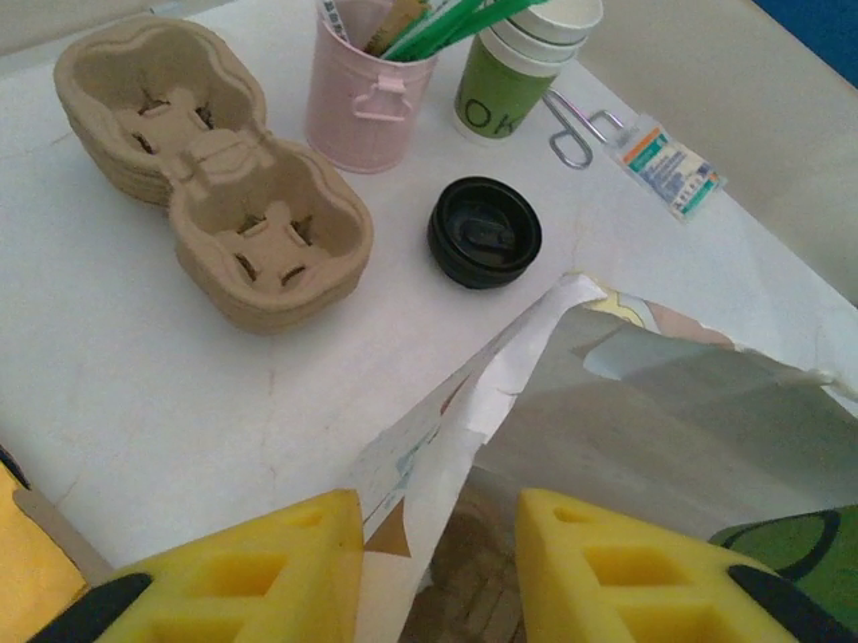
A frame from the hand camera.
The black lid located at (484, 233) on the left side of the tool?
no
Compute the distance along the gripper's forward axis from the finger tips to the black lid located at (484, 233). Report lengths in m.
0.348 meters or so.
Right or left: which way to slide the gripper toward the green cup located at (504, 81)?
Right, that's it.
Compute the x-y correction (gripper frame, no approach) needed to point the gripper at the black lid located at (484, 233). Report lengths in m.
Go 0.040 meters to the right and 0.050 meters down.
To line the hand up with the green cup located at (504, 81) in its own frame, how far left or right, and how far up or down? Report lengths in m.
The sideways and vertical offset from the gripper's axis to the green cup located at (504, 81) is 0.057 meters to the right and 0.063 meters up.
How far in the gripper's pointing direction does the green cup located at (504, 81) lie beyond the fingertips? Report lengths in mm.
Roughly 408 millimeters.
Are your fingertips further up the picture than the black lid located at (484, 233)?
No.
